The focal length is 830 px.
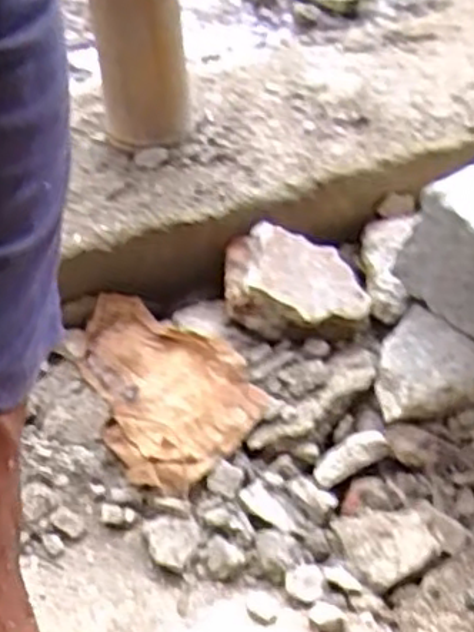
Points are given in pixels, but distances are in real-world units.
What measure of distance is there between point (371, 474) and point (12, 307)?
0.360m

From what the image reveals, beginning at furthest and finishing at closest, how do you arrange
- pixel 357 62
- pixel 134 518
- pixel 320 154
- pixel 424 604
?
pixel 357 62 > pixel 320 154 > pixel 134 518 > pixel 424 604

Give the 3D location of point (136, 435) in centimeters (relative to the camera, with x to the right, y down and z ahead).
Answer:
(-7.6, 9.1, 62.6)

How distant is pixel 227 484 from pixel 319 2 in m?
0.616

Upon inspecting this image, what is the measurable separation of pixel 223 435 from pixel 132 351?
11.0 cm

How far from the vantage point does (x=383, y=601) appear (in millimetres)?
539

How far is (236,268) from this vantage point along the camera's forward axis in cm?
71.3

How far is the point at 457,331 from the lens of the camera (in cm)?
64.1

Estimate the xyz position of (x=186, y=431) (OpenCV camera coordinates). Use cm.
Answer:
(-3.8, 8.8, 62.5)

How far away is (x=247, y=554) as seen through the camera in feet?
1.851

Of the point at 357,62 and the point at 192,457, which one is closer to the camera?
the point at 192,457

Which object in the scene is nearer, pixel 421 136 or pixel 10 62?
pixel 10 62

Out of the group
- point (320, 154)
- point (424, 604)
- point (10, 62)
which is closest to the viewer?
point (10, 62)

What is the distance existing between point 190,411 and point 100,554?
0.126 m

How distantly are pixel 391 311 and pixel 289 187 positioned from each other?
138 millimetres

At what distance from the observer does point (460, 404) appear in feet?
2.021

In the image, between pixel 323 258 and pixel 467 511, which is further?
pixel 323 258

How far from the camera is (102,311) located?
2.295 feet

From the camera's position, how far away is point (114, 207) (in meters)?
0.709

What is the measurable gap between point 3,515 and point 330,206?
0.485m

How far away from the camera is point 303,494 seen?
0.593 m

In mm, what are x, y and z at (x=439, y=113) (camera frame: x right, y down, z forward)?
(189, -189, 789)

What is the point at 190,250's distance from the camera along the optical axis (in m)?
0.719
